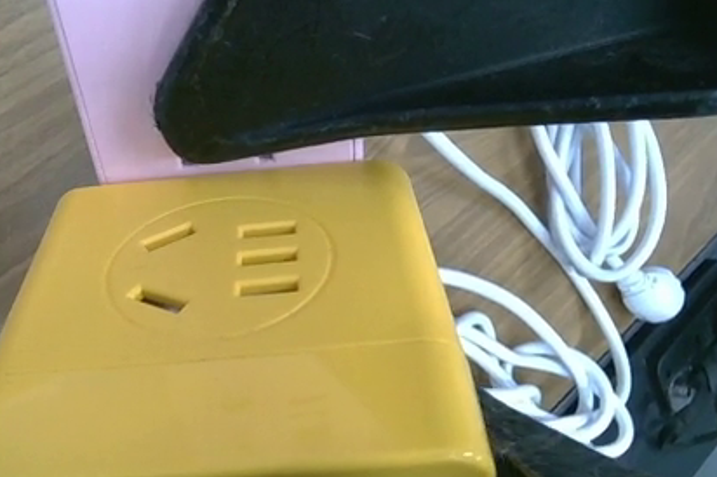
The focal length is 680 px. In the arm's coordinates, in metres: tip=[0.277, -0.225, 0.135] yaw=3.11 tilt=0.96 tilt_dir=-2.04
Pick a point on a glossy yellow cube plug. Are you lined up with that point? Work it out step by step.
Glossy yellow cube plug: pixel (223, 380)
Spot straight below the gripper: (102, 313)
Offset right in the picture ≈ -0.037 m (as if seen from straight overhead; perspective puts the point's pixel right of the landing spot)
Offset up in the picture ≈ 0.010 m (as if seen from straight overhead; perspective puts the point's pixel below the landing spot)
Picture right, in the arm's axes = (cos(yaw), sin(yaw)) = (cos(3.11), sin(3.11)) = (-1.000, 0.032)
Picture up, in the arm's axes = (-sin(yaw), cos(yaw)) = (-0.032, -1.000)
Move = offset right · picture right + offset up · picture up = -0.037 · (-1.000, 0.032) + 0.010 · (-0.032, -1.000) = (0.037, -0.011) m
Target = tip + move = (0.277, -0.225) + (0.037, -0.011) = (0.314, -0.236) m
Distance to move = √(0.037² + (-0.011)²) = 0.039 m
Lined up (within 0.02 m)? 0.039 ≥ 0.02, so no
